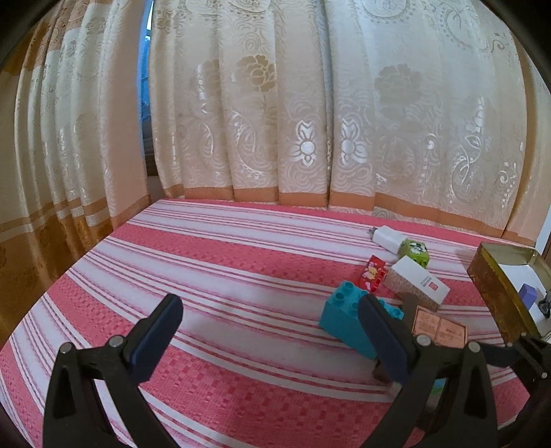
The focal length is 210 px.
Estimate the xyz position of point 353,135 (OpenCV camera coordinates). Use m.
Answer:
(0.136, -0.163, 0.296)

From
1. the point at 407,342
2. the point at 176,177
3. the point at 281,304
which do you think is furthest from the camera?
the point at 176,177

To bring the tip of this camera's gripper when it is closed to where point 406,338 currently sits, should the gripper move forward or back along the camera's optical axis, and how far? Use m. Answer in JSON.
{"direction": "back", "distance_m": 0.067}

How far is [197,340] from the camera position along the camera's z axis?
0.164 meters

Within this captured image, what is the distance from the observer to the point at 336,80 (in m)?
0.249

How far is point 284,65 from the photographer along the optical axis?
256 mm

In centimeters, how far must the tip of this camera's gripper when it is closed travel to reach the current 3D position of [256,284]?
10.1

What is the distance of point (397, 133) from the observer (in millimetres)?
297

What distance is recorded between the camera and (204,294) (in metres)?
0.215

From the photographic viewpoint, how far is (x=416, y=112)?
0.251 m

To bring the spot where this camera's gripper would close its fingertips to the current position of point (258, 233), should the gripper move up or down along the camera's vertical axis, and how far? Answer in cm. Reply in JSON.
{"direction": "up", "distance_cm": 3.7}

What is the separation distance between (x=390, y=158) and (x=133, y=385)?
43.6 centimetres

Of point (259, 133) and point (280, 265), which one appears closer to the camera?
point (280, 265)

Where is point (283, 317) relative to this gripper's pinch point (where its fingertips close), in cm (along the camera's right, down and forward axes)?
(1.4, 4.3, 5.9)

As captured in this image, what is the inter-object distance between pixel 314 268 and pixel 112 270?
0.281 m

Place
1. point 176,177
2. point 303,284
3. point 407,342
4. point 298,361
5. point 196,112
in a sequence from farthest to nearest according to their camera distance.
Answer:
point 176,177 → point 196,112 → point 303,284 → point 298,361 → point 407,342

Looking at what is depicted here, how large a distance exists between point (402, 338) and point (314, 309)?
137 millimetres

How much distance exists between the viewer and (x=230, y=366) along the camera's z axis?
0.475ft

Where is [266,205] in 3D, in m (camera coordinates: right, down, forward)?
(-0.006, -0.058, 0.412)

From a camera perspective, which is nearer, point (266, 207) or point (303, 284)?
point (303, 284)

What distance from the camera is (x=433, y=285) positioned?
175mm

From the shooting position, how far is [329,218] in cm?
36.6

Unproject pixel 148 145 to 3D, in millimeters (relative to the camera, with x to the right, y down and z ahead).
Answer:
(-294, -220, 418)

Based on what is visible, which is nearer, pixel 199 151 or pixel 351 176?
pixel 351 176

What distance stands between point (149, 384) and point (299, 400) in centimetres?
12.1

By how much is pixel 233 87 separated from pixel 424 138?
1.154 ft

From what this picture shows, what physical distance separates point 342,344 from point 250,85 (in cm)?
40.2
